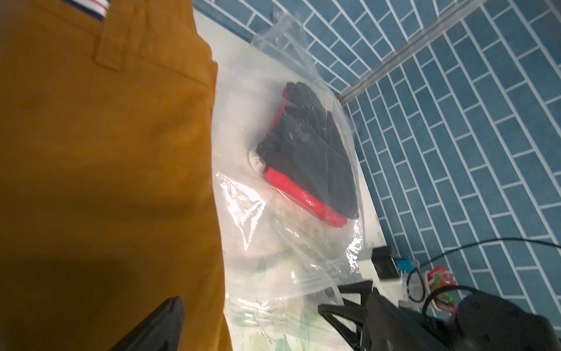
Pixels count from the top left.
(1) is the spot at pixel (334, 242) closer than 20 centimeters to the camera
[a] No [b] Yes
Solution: a
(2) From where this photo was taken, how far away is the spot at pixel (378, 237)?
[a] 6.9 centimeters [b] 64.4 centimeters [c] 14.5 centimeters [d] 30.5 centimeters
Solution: b
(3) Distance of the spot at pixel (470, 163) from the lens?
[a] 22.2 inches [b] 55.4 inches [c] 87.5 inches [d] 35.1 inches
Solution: a
